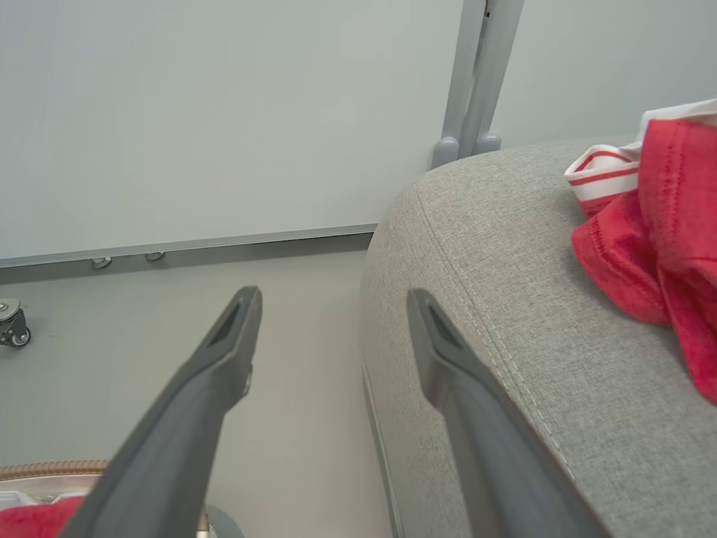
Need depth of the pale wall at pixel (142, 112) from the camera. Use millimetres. 473 mm
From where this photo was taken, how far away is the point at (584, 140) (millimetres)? 340 mm
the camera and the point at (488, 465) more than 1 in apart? yes
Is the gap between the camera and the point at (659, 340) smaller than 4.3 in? no
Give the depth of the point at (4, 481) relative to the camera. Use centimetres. 29.5 cm
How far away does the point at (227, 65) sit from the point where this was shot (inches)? 18.0 in
